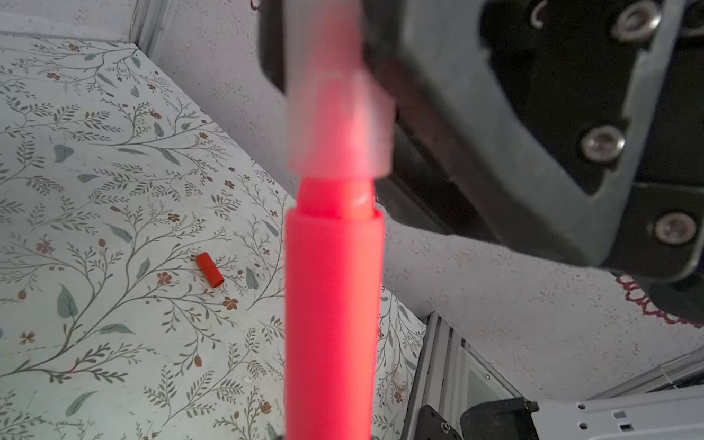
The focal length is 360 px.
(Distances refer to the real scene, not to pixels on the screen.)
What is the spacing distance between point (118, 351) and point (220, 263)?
153mm

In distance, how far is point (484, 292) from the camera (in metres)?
0.634

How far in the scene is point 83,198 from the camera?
36.8 centimetres

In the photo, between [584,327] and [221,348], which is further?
[584,327]

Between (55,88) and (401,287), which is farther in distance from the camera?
(401,287)

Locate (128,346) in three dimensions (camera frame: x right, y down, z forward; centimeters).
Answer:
(-20.1, 10.7, 29.9)

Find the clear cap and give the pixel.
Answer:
[338, 128]

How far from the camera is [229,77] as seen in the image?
669 millimetres

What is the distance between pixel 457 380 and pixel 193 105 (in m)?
0.629

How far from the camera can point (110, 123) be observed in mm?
471

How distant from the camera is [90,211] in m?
0.364

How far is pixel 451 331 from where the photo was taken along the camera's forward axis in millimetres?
668

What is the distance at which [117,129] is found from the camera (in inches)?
18.52

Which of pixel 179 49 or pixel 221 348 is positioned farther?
pixel 179 49

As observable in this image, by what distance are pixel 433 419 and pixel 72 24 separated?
78.6 centimetres

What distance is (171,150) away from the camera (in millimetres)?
513

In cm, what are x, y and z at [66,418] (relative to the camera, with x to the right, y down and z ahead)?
(-21.1, 13.8, 23.8)

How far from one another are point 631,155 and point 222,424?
342 millimetres
